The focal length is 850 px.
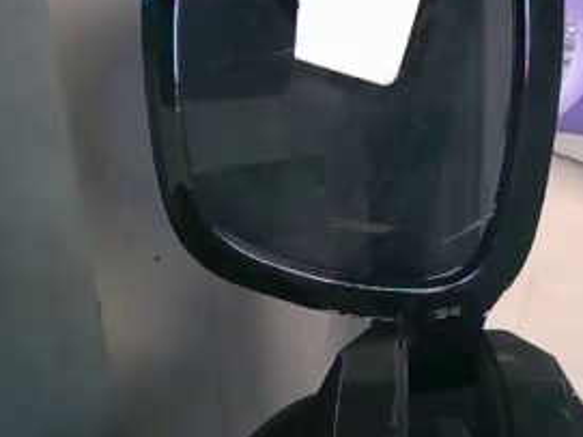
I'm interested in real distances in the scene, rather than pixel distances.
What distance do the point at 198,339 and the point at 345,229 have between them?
0.250ft

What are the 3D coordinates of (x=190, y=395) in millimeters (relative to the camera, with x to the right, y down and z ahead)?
(-21, 37, 177)

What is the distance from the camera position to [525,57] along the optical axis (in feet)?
0.341

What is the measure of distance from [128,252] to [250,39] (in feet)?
0.231

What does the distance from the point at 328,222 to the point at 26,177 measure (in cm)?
4.3

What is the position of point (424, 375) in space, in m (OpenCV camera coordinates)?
(0.018, 0.021, 0.114)

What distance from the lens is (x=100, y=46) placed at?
0.488 ft

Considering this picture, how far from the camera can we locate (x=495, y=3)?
4.05 inches

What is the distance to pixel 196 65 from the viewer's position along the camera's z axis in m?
0.100

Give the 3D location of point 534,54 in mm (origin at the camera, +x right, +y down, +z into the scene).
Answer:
(30, -20, 104)

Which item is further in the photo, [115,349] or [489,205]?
[115,349]

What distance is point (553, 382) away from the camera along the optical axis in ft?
0.321

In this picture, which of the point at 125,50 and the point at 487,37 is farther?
the point at 125,50

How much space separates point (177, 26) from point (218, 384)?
0.329 ft

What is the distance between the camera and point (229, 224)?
0.345 feet

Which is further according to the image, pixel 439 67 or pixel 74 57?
pixel 74 57

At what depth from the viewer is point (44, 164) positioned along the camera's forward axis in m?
0.120

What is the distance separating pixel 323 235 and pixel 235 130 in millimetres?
17

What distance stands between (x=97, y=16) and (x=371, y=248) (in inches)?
2.70

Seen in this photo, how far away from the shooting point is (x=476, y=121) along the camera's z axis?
0.106 m

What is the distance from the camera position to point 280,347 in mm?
193
